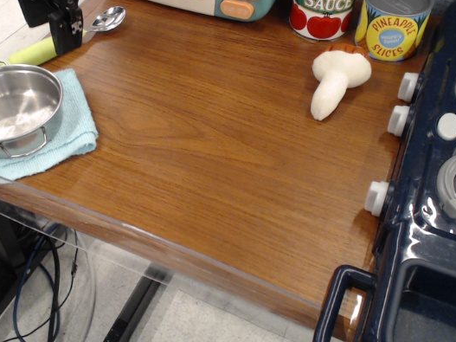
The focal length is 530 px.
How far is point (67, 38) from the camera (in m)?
0.51
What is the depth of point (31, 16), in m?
0.53
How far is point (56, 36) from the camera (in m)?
0.49
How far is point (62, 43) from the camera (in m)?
0.49
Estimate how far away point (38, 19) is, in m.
0.54
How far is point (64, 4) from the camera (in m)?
0.46
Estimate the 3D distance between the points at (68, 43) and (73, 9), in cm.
5.7
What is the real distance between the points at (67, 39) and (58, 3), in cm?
4.9
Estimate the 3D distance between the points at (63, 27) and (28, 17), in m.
0.07
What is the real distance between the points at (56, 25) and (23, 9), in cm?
7.0
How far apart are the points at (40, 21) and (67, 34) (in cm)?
7.4
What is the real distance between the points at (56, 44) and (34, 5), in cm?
6.0
